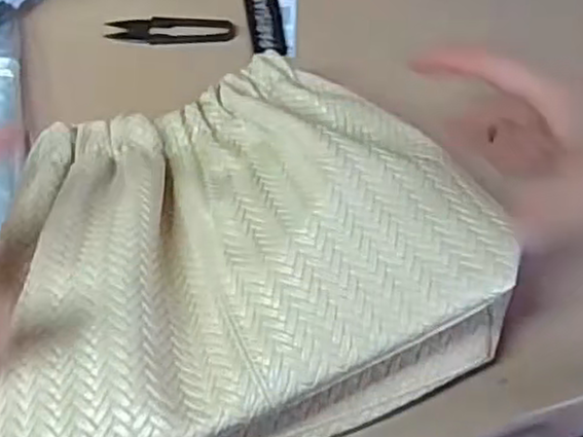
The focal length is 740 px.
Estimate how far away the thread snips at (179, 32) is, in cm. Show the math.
Edges: (104, 32), (237, 31)
Real size ≈ 10.4 cm
Apparent size = √((237 - 104)² + (32 - 31)²) = 133 px
Depth = focal length · real size / apparent size = 740 · 10.4 / 133 = 57.9 cm
